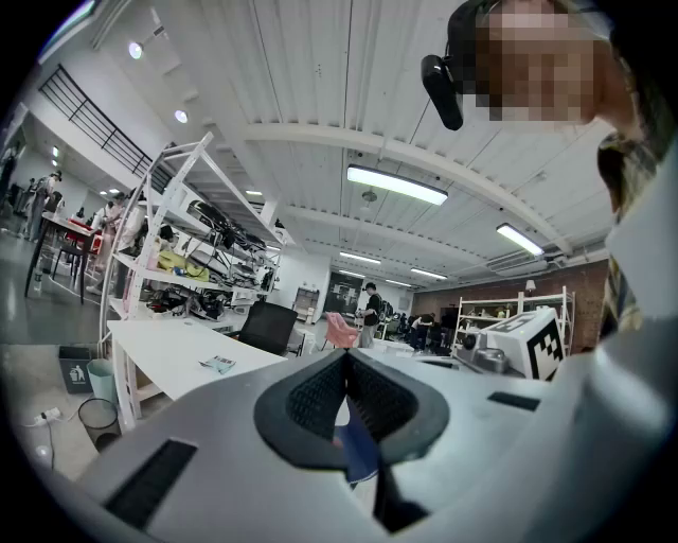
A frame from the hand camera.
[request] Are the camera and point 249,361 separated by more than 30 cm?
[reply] yes
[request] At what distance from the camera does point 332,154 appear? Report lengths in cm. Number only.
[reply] 179
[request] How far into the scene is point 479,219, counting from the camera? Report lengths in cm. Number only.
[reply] 209
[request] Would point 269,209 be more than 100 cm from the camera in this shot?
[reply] yes
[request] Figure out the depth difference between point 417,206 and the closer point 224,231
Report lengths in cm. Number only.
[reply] 120
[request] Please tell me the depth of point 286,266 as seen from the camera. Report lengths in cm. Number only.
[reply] 496
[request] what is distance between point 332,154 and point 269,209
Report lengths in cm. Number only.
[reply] 157
